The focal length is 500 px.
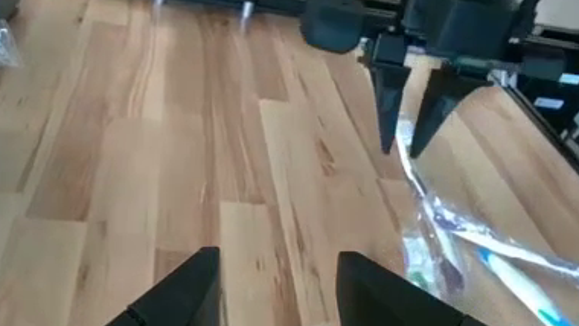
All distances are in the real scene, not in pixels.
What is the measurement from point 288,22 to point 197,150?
30.3 cm

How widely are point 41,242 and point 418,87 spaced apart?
17.20 inches

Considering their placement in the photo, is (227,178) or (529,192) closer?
(227,178)

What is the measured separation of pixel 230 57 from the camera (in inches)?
20.82

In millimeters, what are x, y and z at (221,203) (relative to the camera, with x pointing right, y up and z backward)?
(-50, -29, -353)

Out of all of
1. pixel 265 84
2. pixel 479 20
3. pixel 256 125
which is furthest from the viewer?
pixel 265 84

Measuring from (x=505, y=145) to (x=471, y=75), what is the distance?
0.576 ft

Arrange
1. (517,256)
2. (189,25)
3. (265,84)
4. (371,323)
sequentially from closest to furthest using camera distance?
(371,323), (517,256), (265,84), (189,25)

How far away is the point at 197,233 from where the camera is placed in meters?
0.324

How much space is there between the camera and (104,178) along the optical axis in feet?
1.117

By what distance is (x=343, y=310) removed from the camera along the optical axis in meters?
0.100

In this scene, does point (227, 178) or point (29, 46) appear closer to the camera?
point (227, 178)

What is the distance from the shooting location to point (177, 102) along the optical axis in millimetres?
438

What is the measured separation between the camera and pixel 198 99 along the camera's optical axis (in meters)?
0.451

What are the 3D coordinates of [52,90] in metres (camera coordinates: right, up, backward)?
(-0.202, 0.062, -0.404)

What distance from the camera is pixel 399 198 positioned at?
1.348 feet

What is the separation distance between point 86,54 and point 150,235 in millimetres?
239

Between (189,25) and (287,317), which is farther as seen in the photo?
(189,25)

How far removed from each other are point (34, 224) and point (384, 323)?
0.276 meters

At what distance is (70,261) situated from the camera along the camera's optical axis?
0.920ft

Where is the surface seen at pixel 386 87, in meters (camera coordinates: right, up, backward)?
(0.071, 0.056, -0.383)

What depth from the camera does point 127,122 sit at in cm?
39.8

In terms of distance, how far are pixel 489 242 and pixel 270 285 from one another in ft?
0.559
